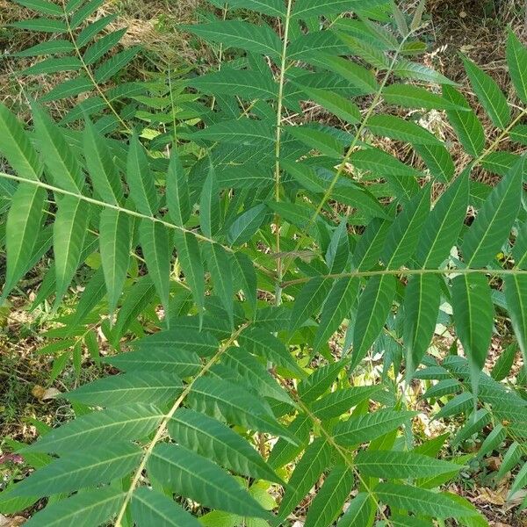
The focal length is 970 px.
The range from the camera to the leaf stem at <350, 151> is 0.954 meters.
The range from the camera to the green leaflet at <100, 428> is 0.753 meters.
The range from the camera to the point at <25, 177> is 0.816 meters.
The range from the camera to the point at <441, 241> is 0.822 meters.
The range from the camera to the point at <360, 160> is 0.952 meters.
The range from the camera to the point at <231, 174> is 0.996 meters.
